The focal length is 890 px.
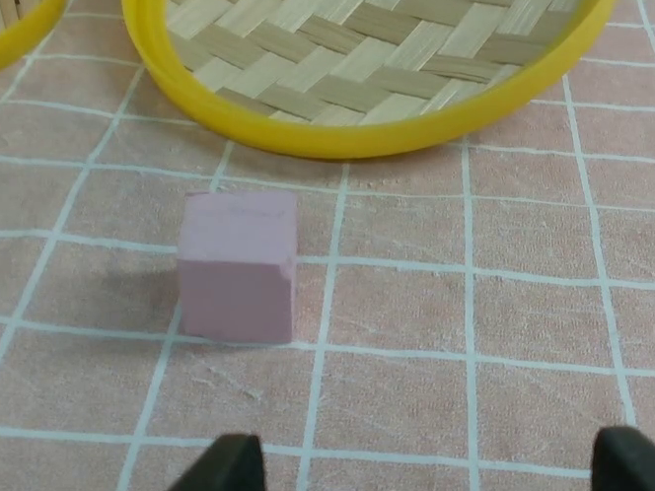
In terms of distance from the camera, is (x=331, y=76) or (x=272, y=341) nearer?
(x=272, y=341)

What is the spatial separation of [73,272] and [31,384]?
48mm

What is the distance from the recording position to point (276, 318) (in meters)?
0.28

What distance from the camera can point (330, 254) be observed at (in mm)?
319

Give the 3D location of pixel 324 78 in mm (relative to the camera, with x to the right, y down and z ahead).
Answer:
(-1, -71, 384)

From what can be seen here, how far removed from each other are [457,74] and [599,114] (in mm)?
77

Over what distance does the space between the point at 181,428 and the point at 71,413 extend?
1.28 inches

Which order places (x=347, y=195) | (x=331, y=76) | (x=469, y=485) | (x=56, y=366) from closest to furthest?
(x=469, y=485) < (x=56, y=366) < (x=347, y=195) < (x=331, y=76)

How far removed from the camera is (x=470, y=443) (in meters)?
0.26

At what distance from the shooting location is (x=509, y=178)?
35.4 cm

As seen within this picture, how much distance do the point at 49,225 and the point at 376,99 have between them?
13.4 centimetres

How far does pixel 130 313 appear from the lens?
297 mm

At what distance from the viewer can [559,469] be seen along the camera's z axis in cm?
25.2

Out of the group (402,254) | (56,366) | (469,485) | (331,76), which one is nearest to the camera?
(469,485)

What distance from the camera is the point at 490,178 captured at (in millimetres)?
354

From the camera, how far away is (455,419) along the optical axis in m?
0.27

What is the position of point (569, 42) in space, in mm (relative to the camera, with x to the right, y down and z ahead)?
(93, -78, 341)

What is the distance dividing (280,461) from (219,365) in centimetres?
4.1

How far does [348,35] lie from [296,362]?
18.1 centimetres

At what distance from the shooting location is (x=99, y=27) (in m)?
0.43

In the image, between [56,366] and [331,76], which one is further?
[331,76]

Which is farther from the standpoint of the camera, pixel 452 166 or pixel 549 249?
pixel 452 166

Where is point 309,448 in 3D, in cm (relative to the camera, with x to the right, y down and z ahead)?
(-0.5, 5.9, 25.8)
